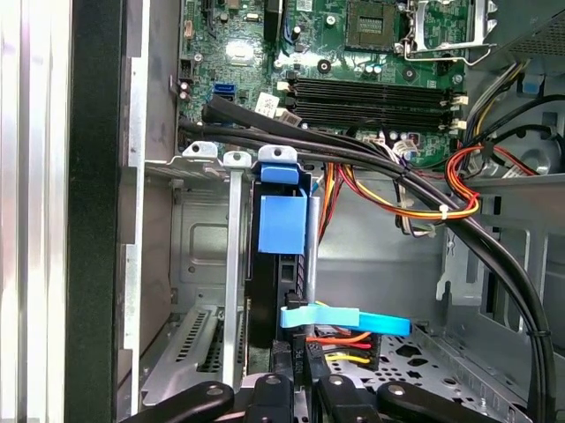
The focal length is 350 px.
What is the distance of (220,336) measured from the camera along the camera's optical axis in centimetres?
27.7

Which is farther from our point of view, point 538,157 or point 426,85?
point 538,157

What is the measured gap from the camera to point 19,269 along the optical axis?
13.0 centimetres

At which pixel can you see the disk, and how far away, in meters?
(281,264), 0.161 meters

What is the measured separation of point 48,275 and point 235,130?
13.9 cm

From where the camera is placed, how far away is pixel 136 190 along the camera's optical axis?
14.5cm

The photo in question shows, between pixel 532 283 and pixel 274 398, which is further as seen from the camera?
pixel 532 283

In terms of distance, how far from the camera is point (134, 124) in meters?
0.141

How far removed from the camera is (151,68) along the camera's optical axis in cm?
21.7

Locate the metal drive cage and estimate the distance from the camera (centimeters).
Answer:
(207, 291), 30.9 centimeters

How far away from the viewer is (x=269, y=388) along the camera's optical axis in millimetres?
106

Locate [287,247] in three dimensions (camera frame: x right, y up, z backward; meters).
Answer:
(0.002, -0.014, -0.158)

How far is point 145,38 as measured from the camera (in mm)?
141

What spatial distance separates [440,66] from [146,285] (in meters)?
0.296

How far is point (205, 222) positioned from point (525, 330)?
0.821 ft

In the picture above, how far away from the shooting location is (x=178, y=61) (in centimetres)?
28.4

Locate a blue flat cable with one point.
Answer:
(349, 320)

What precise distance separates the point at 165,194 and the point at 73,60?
0.153 m

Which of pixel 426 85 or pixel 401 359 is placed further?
pixel 426 85

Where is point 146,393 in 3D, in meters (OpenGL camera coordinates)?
(-0.065, -0.085, -0.166)
